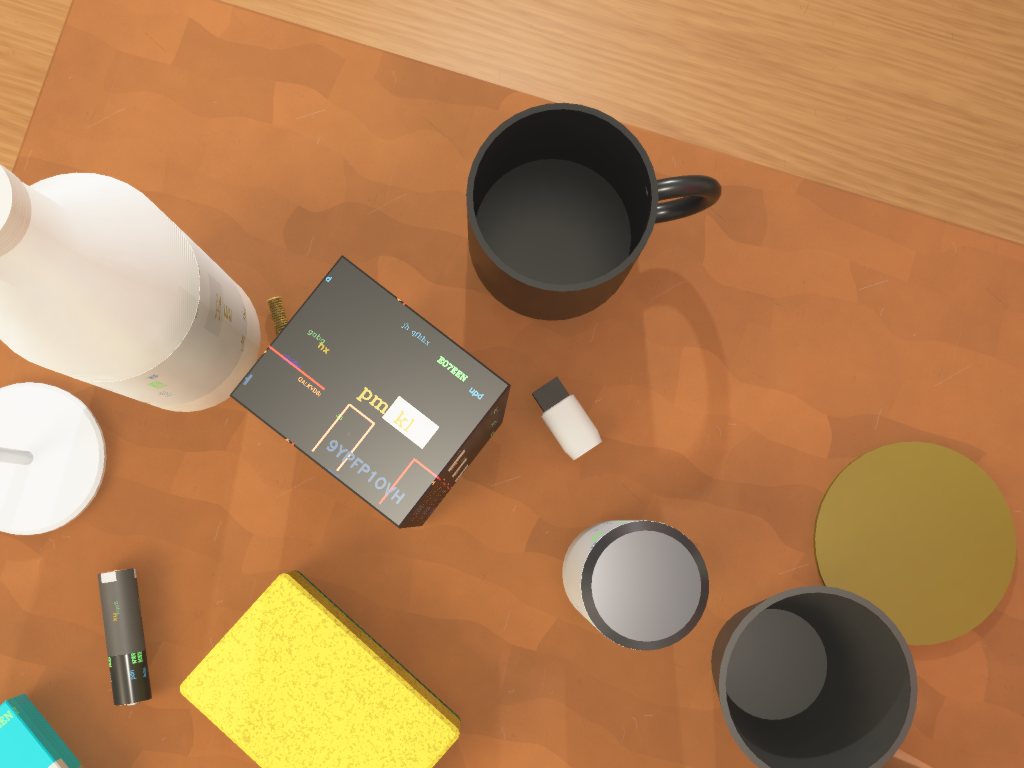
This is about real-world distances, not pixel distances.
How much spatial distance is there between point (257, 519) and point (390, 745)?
13.4cm

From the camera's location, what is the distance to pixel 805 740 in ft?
2.085

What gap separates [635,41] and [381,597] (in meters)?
0.987

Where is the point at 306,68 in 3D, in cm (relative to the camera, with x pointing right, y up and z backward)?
(-10.8, 16.6, -70.4)

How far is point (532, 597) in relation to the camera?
2.229 feet

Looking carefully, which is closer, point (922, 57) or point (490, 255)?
point (490, 255)

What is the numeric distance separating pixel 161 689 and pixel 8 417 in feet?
0.514

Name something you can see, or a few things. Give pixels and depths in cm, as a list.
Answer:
- battery (124, 637): 65.5 cm
- mug (567, 209): 69.6 cm

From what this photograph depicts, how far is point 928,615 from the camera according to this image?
0.679m

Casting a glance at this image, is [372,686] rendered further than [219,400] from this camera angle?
No

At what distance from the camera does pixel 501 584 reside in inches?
26.76

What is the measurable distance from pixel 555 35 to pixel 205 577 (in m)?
0.984

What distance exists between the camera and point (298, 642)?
63.4cm

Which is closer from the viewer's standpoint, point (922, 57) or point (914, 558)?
point (914, 558)

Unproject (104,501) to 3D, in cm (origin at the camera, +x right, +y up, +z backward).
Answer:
(-20.6, -6.0, -67.9)

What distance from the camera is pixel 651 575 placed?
1.800ft

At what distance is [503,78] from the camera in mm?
1500

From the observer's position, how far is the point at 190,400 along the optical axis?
2.106 ft
